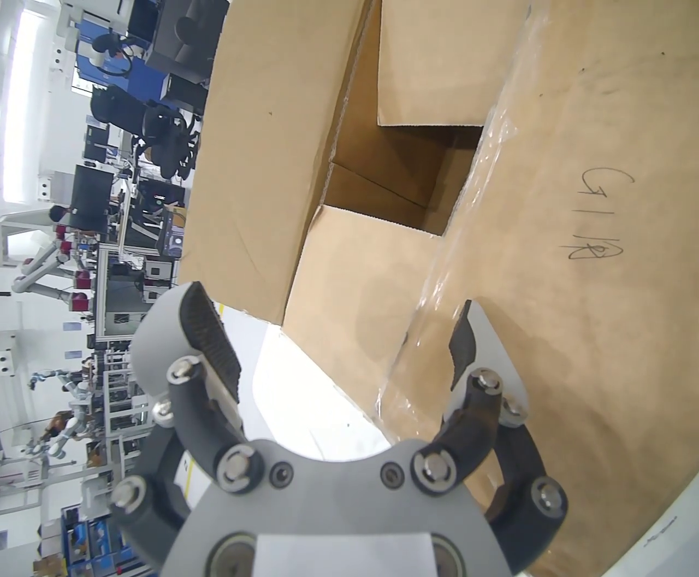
Give the range difference of point 56,347 relative to point 358,210.
about 3.96m

Which is farther out, the cardboard box at 546,136 or point 311,268?
point 311,268

What's the distance from my viewpoint to point 100,219?
about 2.65m

From the camera, how far is point 242,68?
about 0.20m

What's the z-distance of point 137,169 from the camera?
about 2.98m

